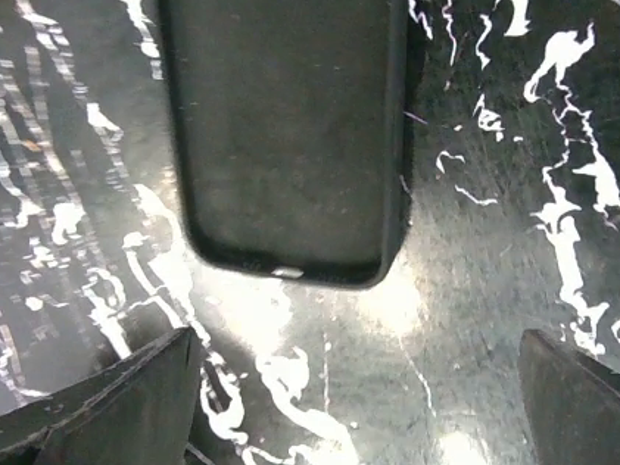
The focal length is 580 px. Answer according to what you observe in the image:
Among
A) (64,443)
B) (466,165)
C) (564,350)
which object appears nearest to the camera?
(64,443)

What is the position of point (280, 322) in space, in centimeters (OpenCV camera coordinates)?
(-1.1, 3.5, 22.4)

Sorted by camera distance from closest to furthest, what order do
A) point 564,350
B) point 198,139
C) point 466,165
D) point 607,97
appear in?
point 564,350 → point 607,97 → point 466,165 → point 198,139

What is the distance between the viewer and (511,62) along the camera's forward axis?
15.8 centimetres

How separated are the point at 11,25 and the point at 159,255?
0.306 feet

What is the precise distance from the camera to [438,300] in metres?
0.196

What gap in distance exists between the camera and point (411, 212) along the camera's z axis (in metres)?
0.186

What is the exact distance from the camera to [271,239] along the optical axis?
208mm

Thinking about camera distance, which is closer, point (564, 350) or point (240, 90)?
point (564, 350)

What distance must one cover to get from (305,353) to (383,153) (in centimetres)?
9.0

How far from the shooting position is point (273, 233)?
207mm

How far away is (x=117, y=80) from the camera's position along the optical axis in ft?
0.675

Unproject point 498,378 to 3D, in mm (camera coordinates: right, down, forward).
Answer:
(68, 53, 200)

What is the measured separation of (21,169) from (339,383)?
0.493 feet

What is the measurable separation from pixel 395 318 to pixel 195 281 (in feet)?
0.264

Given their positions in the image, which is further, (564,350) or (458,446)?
(458,446)

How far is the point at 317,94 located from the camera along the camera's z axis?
17.9 centimetres

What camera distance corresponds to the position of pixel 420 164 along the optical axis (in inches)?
7.02

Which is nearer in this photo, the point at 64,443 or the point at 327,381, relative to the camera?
the point at 64,443

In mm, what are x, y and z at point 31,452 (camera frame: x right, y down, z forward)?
(-37, 29, 78)

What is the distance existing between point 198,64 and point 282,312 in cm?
9.3

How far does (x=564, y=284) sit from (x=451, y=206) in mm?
44

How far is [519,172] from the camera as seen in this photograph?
169 millimetres
